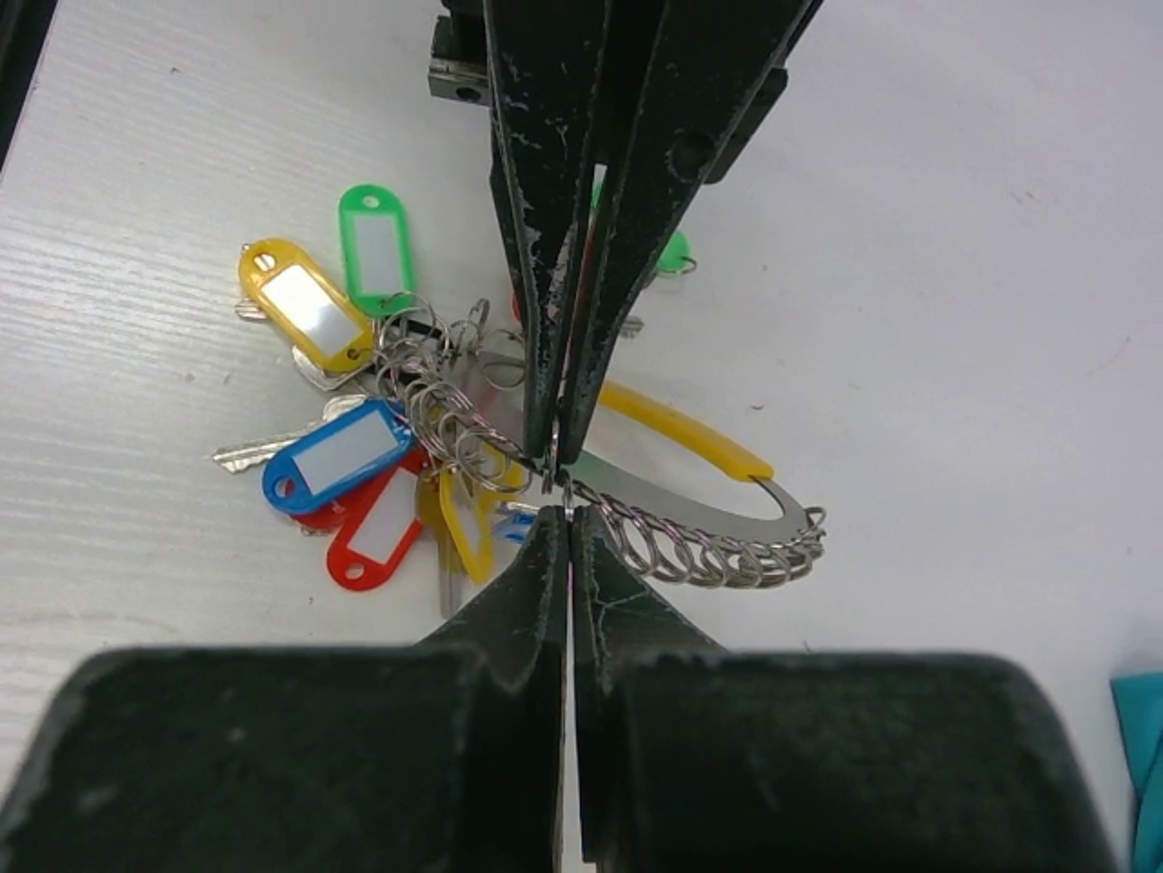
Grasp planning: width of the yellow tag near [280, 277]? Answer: About 0.8 inches
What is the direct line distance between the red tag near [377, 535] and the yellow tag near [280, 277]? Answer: About 3.4 inches
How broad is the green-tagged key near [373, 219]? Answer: About 0.9 inches
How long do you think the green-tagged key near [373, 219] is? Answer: About 1.9 inches
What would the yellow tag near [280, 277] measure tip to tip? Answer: About 2.0 inches
